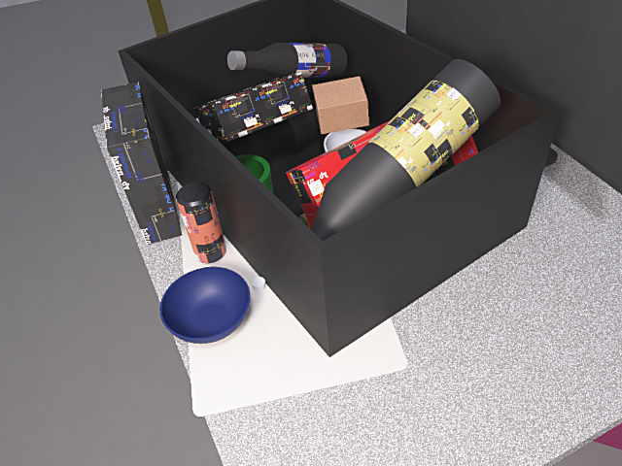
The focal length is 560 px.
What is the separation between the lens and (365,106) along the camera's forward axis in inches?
37.67

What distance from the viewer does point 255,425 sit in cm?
70.4

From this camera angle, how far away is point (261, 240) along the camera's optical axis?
77.2 cm

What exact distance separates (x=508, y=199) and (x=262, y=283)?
384 millimetres

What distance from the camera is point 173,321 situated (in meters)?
0.80

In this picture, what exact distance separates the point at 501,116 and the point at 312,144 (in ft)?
1.27

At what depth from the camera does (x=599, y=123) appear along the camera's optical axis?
79.8 centimetres

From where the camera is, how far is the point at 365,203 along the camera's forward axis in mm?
680

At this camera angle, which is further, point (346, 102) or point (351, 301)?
point (346, 102)

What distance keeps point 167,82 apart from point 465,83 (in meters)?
0.59

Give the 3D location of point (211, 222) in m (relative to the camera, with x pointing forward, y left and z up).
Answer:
(0.842, 0.151, 0.015)

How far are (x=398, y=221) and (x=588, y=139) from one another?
36.7cm

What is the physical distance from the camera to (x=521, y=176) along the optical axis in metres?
0.79

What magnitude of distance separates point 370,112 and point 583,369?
2.027 ft

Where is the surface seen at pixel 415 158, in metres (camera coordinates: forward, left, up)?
(0.686, -0.128, 0.092)

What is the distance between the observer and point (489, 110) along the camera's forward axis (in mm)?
709

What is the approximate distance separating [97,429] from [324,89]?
1.21 m

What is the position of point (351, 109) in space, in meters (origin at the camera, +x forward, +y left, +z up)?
(0.957, -0.069, 0.213)

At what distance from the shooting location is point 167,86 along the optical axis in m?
1.05
